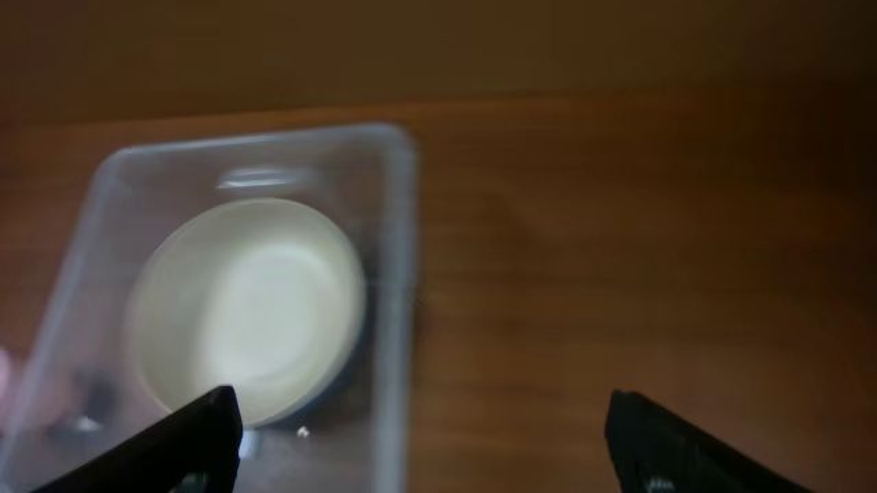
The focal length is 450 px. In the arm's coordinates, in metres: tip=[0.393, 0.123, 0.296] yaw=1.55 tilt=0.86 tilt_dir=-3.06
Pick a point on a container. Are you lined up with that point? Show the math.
Container: at (343, 169)
Where the gripper would land if lowered vertically: (477, 436)
Offset right in the image ≈ -0.107 m
Offset up in the image ≈ 0.213 m
Image right, in the arm's axes = (cos(yaw), sin(yaw)) = (cos(1.55), sin(1.55)) = (0.021, 1.000)
Image up, in the arm's axes = (-sin(yaw), cos(yaw)) = (-1.000, 0.021)
Move = offset right · image right + offset up · image up = -0.107 · (0.021, 1.000) + 0.213 · (-1.000, 0.021) = (-0.215, -0.103) m
Target = tip + move = (0.393, 0.123) + (-0.215, -0.103) = (0.178, 0.020) m
Distance to move = √((-0.215)² + (-0.103)²) = 0.238 m
Lined up (within 0.02 m)? 0.238 ≥ 0.02, so no
